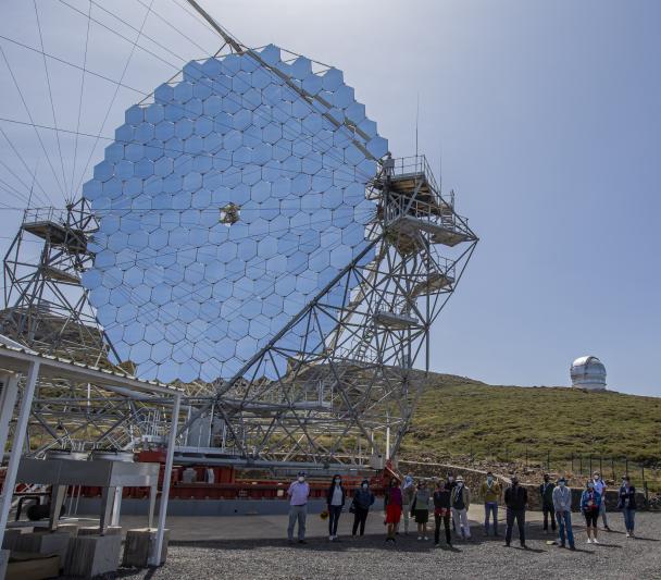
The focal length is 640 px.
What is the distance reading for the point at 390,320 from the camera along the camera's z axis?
84.7 feet

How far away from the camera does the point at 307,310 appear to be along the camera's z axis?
2420cm

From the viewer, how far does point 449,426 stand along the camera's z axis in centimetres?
5750

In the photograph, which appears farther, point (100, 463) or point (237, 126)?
point (237, 126)

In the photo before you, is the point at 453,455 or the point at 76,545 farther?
the point at 453,455

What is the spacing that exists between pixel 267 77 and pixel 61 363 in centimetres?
2029

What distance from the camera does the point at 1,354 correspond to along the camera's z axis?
8.29 metres

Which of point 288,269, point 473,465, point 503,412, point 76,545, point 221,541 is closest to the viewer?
point 76,545

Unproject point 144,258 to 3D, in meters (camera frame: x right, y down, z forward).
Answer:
(-7.81, -1.32, 26.92)

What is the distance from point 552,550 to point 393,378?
1366cm

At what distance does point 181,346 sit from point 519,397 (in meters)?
56.1

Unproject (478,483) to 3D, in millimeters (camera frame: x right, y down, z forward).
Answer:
(7075, 9226, 30656)

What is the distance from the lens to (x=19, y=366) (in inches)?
368

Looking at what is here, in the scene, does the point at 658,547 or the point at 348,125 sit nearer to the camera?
the point at 658,547

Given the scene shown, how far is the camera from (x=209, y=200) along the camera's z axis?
26.7 metres

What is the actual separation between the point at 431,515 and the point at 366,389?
5.96m

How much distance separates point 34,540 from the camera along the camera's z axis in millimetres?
9859

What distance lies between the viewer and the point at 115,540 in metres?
10.0

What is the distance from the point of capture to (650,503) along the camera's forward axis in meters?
29.1

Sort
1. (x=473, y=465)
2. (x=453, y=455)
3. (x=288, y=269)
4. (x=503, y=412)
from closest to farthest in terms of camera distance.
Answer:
(x=288, y=269), (x=473, y=465), (x=453, y=455), (x=503, y=412)

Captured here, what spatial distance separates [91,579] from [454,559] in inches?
277

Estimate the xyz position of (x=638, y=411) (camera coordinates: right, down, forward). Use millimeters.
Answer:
(28564, 11285, 59594)

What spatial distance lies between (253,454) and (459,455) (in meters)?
23.1
